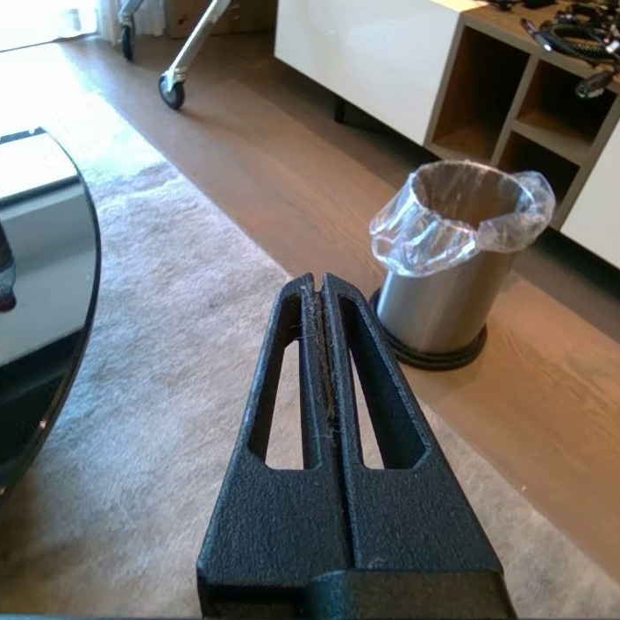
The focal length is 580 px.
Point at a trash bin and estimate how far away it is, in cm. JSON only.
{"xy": [452, 263], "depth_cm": 78.1}
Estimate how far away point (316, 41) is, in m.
1.536
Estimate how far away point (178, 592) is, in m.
0.764
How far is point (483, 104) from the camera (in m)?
1.342
